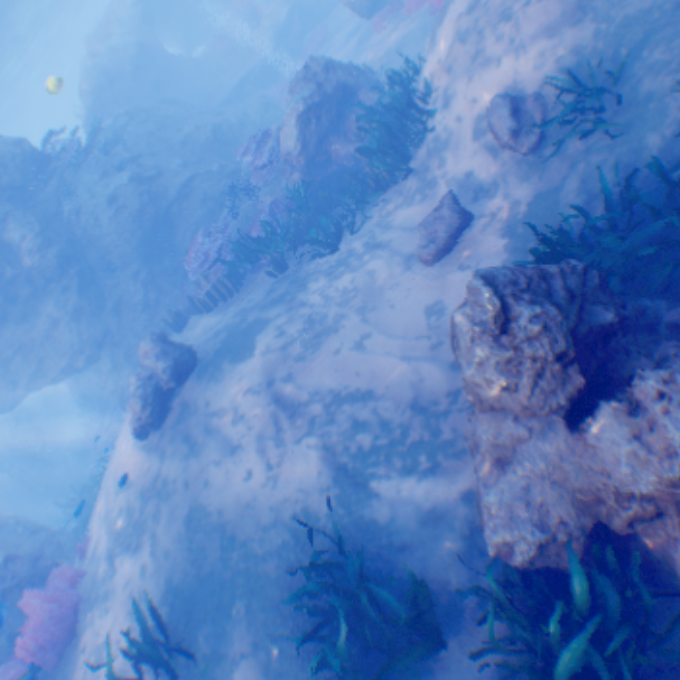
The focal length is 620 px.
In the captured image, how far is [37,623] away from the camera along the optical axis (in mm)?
11322

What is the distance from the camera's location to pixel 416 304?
9.70m

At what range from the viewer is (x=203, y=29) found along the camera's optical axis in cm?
3366

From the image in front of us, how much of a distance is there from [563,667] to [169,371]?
781cm

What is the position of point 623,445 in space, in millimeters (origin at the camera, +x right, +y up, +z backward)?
(2241, -780, -5296)

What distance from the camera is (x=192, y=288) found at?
1514cm

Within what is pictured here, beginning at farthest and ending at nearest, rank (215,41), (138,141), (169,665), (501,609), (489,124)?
(215,41) > (138,141) > (489,124) > (169,665) > (501,609)

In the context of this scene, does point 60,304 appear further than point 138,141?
No

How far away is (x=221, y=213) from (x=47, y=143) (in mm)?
6717

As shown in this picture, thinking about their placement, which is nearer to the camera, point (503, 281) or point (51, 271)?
point (503, 281)

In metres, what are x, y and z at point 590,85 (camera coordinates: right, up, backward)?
(3.54, 3.63, -8.48)

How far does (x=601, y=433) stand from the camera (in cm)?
546

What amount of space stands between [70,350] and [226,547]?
421 inches

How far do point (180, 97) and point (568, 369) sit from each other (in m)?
25.3

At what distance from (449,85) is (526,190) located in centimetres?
282

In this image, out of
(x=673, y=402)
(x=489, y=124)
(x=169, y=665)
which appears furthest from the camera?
(x=489, y=124)

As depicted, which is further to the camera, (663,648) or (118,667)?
(118,667)

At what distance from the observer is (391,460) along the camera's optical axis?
329 inches

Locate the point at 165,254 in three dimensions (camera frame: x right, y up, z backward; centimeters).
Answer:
(-517, 260, -1776)

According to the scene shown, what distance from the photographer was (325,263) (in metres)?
12.3

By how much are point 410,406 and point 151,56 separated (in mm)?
24298

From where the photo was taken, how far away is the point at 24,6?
29.9 m

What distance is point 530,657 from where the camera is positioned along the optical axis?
237 inches
